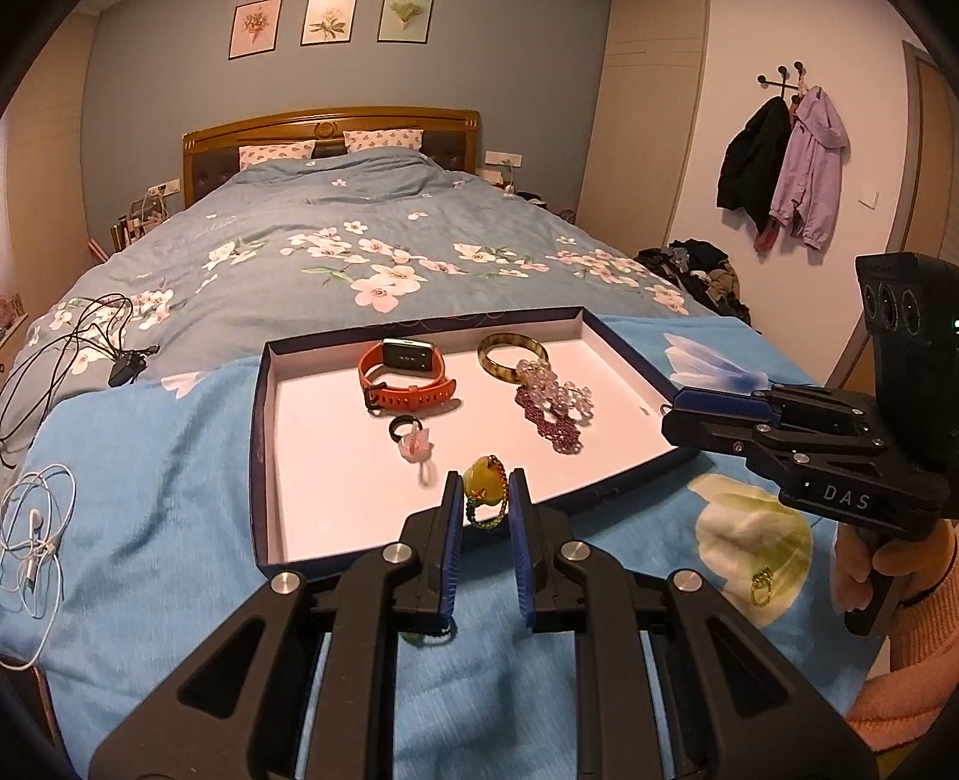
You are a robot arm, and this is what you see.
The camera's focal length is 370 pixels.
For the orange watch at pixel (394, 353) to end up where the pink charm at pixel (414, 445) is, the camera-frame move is 1.1 in right, 2.4 in down and 2.5 in back.
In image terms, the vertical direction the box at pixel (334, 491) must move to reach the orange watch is up.
